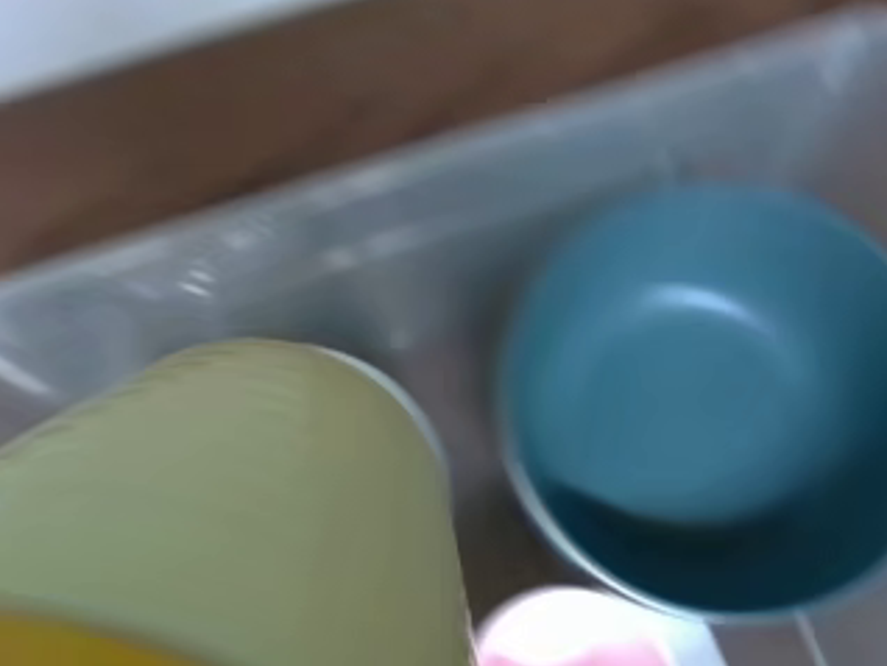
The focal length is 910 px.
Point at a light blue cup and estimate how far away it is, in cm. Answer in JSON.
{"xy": [726, 397], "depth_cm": 39.6}
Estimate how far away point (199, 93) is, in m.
0.468
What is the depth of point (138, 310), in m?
0.329
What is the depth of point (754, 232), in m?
0.357
